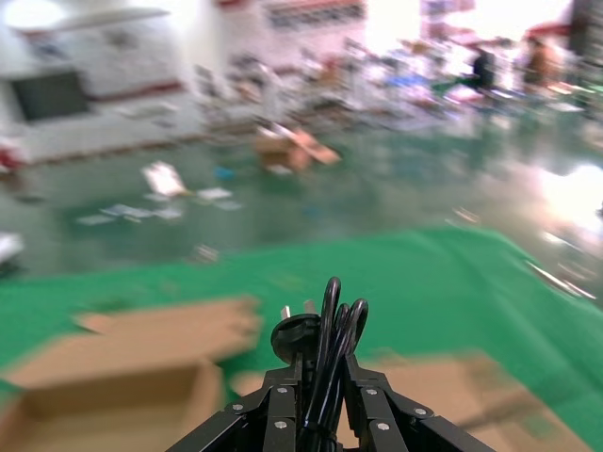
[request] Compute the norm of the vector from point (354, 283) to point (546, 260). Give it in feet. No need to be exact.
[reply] 6 feet
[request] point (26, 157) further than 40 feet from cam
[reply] no
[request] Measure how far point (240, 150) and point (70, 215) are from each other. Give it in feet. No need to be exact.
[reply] 8 feet
